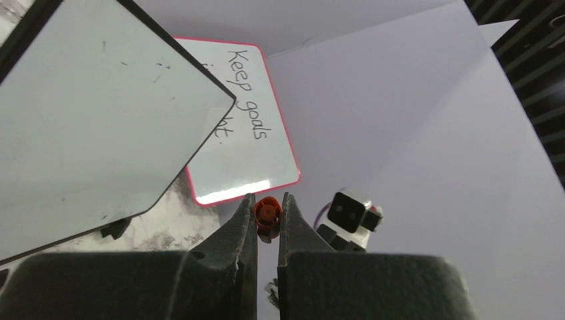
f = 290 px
sensor-to-spot at pixel [452, 145] distance (cm)	85
closer: the spot at pixel [182, 151] or the spot at pixel [458, 241]	spot at pixel [182, 151]
the spot at pixel [329, 77] or the spot at pixel [448, 233] nearer camera	spot at pixel [448, 233]
